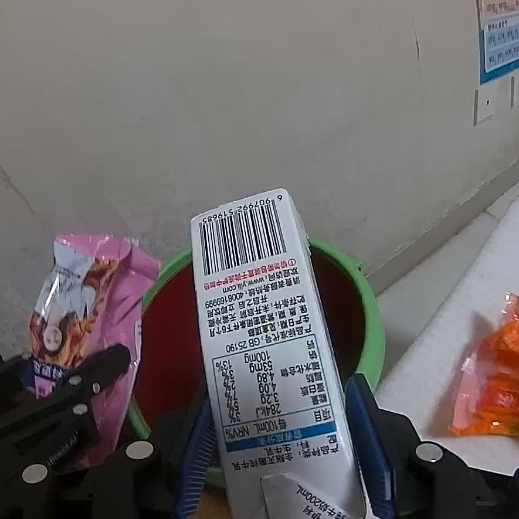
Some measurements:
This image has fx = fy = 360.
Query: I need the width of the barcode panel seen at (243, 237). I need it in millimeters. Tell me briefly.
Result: The real-world width of the barcode panel seen at (243, 237) is close to 27 millimeters.
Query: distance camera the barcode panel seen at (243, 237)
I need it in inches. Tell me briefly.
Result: From the viewpoint of this photo, the barcode panel seen at (243, 237) is 4.5 inches away.
